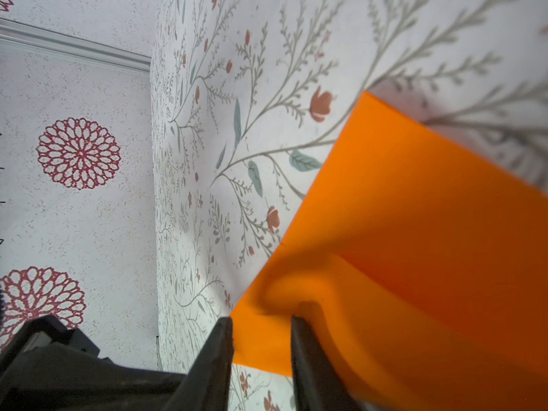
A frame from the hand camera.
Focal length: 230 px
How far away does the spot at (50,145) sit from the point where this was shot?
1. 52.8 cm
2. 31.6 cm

1. 52.8 cm

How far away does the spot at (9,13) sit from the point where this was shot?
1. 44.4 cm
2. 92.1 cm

1. 44.4 cm

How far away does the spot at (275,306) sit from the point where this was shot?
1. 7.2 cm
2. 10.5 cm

2. 10.5 cm

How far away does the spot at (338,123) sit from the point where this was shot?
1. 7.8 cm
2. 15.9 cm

1. 7.8 cm

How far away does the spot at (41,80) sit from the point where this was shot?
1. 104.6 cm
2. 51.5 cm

2. 51.5 cm

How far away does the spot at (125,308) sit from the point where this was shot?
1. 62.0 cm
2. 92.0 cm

1. 62.0 cm

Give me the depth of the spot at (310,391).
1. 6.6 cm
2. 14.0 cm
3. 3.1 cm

1. 6.6 cm

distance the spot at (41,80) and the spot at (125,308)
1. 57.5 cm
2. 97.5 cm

1. 57.5 cm

